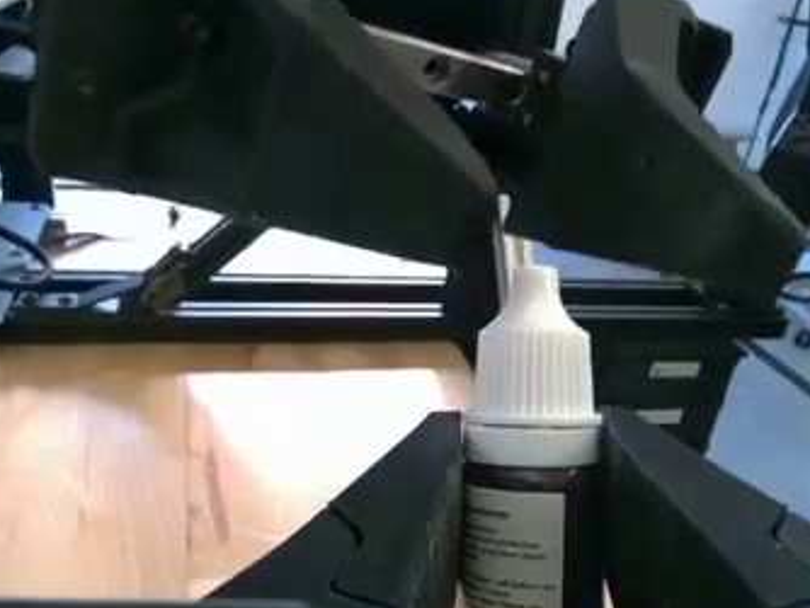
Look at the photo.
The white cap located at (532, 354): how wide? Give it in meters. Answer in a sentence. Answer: My estimate is 0.014 m.
